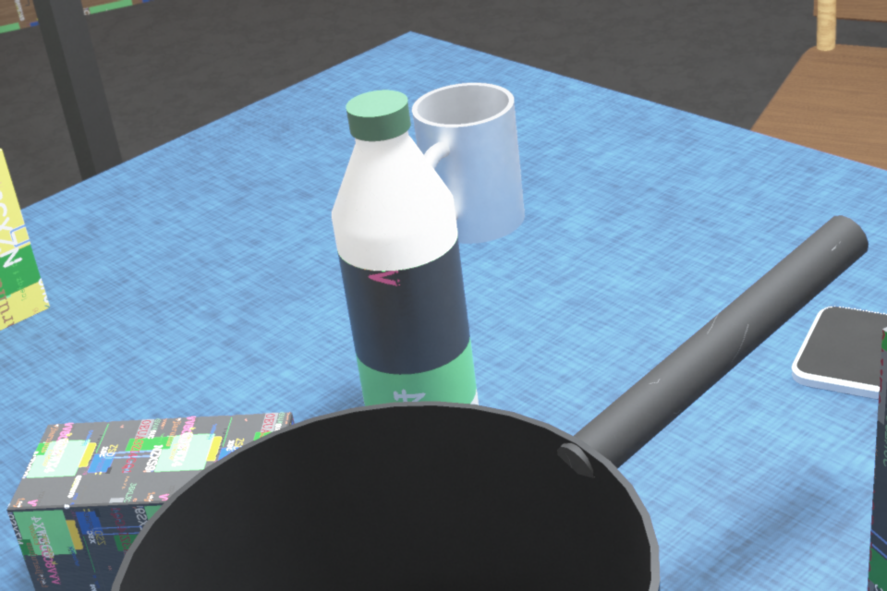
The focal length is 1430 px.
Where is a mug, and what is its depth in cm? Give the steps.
Pixel: (474, 156)
Edge pixels: (460, 84), (478, 242)
Span in pixels = √((478 − 460)² + (242 − 84)²) = 159 px
Actual span ≈ 10.7 cm
Depth = focal length × actual span ÷ span in pixels = 1430 × 10.7 ÷ 159 = 96.2 cm
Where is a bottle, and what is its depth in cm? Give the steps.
Pixel: (401, 263)
Edge pixels: (339, 259), (459, 243)
Span in pixels = √((459 − 339)² + (259 − 243)²) = 121 px
Actual span ≈ 6.1 cm
Depth = focal length × actual span ÷ span in pixels = 1430 × 6.1 ÷ 121 = 72.1 cm
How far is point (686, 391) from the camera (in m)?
0.584
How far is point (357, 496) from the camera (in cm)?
62.3
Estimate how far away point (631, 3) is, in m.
3.713
